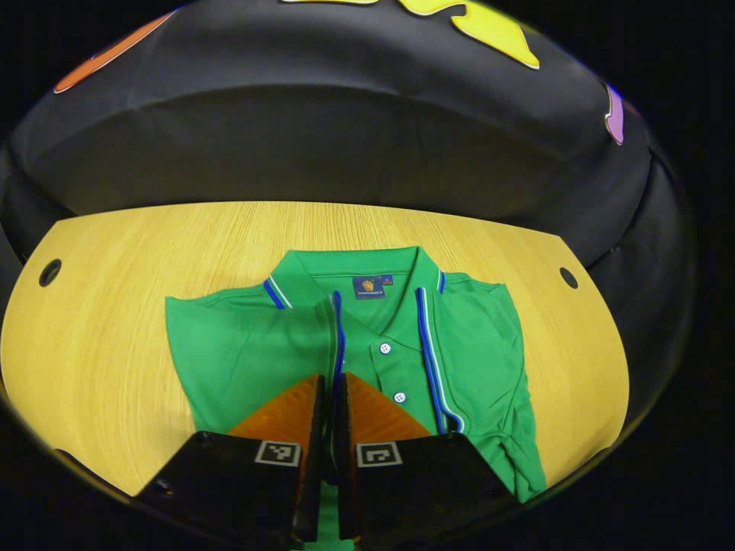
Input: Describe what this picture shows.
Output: A gripper reaches over a green polo shirt with blue and white trim lying on a table, with a dark padded surface behind it.
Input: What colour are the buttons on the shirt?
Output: White
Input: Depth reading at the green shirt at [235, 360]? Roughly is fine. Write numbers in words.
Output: fifteen centimetres
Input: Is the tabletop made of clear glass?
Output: No, the tabletop has a light wood-grain surface.
